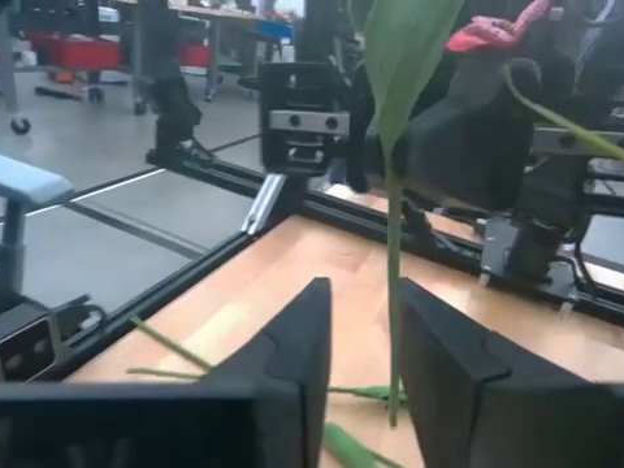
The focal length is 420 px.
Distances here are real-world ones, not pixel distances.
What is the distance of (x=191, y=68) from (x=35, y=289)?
327.9 cm

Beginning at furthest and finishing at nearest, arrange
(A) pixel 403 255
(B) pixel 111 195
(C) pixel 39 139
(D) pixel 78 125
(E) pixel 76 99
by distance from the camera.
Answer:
1. (E) pixel 76 99
2. (D) pixel 78 125
3. (C) pixel 39 139
4. (B) pixel 111 195
5. (A) pixel 403 255

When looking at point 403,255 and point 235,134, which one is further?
point 235,134

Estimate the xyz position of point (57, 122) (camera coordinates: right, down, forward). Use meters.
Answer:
(-1.932, -0.846, 3.249)

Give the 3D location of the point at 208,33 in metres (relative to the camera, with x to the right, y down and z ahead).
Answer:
(-1.015, -1.980, 4.172)

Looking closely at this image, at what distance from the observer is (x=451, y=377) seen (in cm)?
7.2

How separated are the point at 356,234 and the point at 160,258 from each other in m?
1.50

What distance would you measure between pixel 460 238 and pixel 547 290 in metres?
0.14

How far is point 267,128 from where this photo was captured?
0.708ft

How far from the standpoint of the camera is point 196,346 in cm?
37.7

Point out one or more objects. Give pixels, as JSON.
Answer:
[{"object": "stem", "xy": [393, 286]}]

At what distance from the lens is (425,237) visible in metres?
0.60

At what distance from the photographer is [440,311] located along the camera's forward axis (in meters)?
0.09

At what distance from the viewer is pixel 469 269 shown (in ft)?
1.89

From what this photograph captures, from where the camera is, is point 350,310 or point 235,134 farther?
point 235,134

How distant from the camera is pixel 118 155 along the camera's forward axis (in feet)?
9.49

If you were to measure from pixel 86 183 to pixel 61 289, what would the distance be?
100.7 cm

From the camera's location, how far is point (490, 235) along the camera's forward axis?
2.099ft
